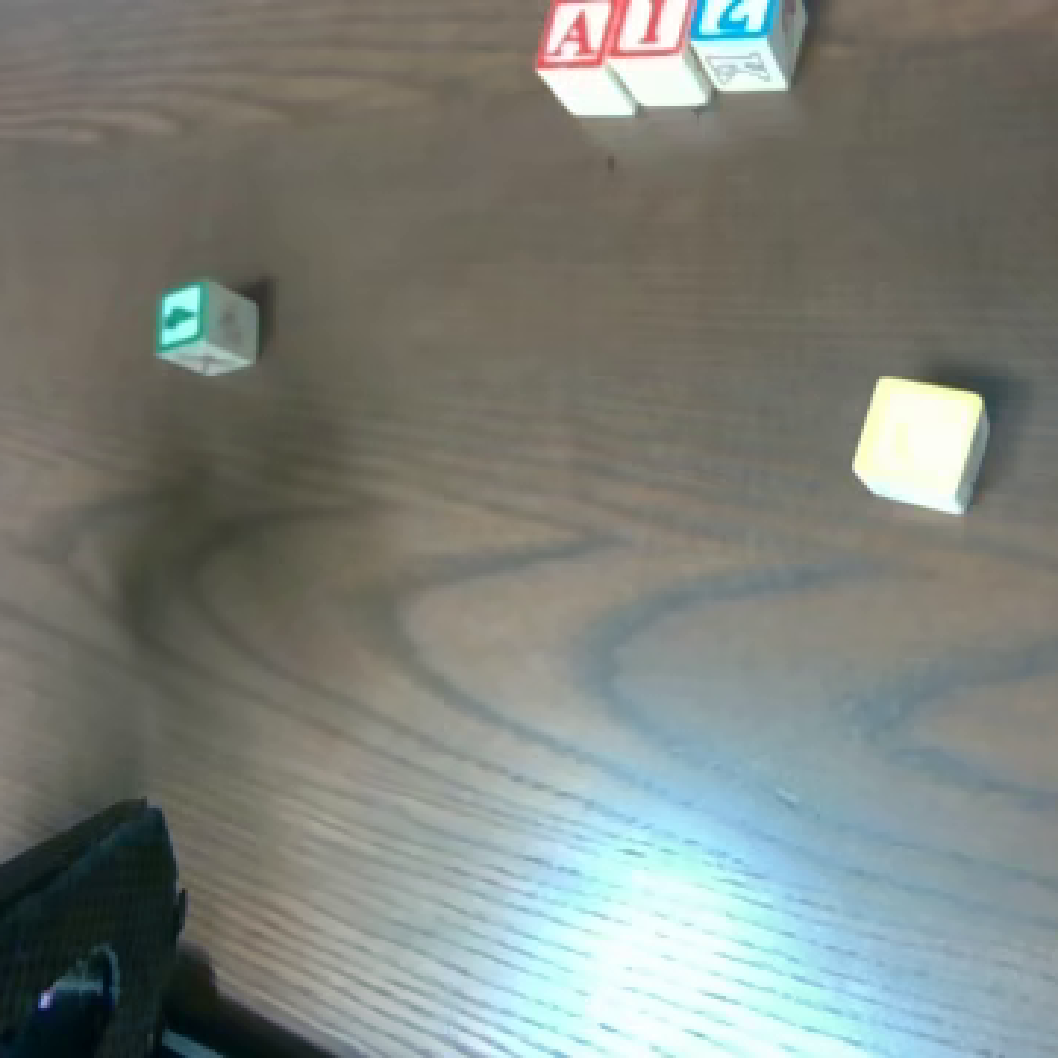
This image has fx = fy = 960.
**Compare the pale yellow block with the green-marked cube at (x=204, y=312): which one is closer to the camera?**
The pale yellow block.

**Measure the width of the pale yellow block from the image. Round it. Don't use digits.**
Three centimetres.

